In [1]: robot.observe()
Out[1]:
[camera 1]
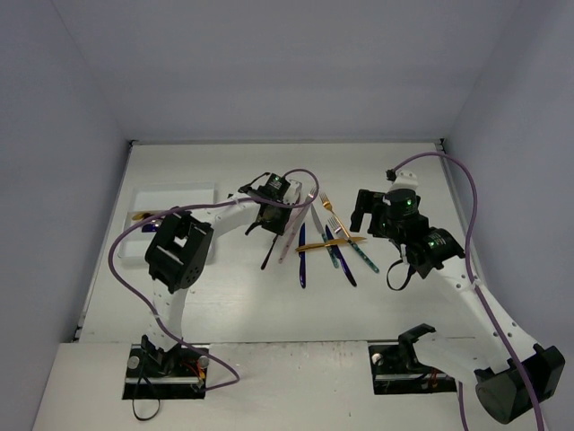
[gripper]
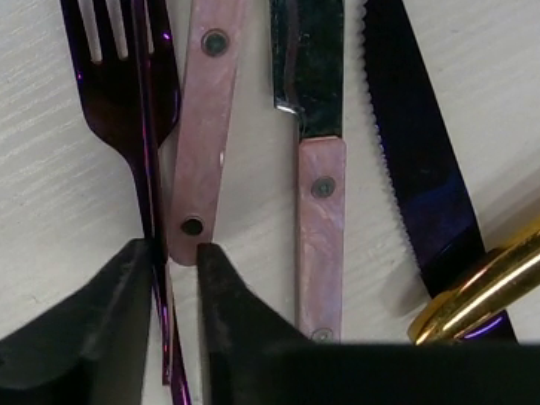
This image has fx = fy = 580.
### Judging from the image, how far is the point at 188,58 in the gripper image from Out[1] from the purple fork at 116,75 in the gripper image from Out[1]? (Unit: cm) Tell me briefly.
1.7 cm or so.

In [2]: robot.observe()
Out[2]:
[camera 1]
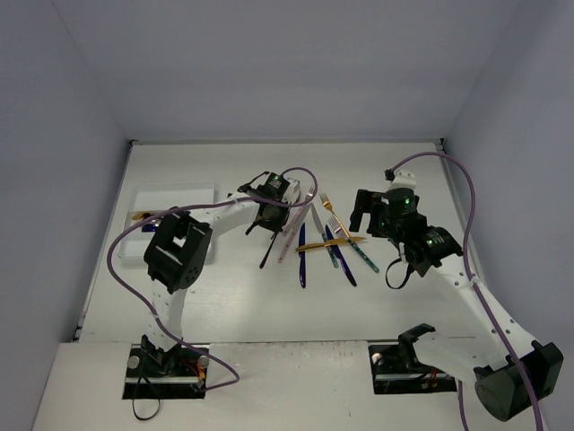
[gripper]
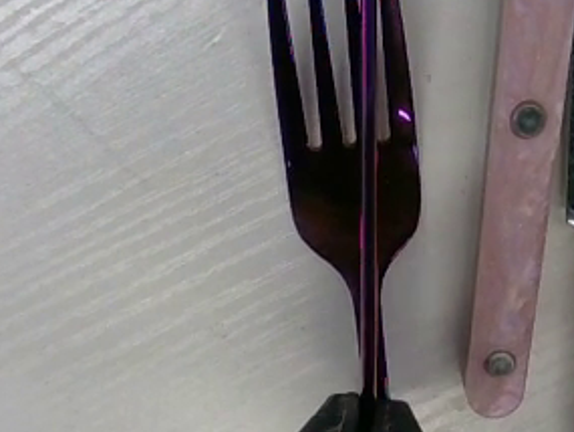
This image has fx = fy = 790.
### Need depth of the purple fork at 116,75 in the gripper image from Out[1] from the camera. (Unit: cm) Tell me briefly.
Around 12.8 cm.

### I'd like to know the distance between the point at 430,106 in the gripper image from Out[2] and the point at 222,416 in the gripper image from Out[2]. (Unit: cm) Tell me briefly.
approx 7.2 cm

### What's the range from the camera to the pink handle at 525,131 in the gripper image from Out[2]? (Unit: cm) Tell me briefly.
12.9 cm, roughly.

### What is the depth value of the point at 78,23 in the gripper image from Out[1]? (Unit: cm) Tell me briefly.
Its depth is about 12.2 cm.

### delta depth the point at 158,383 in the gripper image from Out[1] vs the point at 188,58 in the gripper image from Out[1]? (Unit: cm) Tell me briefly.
Around 4.0 cm, I think.

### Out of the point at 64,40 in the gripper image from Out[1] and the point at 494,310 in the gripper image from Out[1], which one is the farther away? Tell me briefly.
The point at 494,310 in the gripper image from Out[1] is more distant.

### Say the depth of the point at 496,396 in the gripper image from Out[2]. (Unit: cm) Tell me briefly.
I'd estimate 14.5 cm.

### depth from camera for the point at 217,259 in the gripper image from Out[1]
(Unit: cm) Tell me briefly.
Somewhere near 12.7 cm.

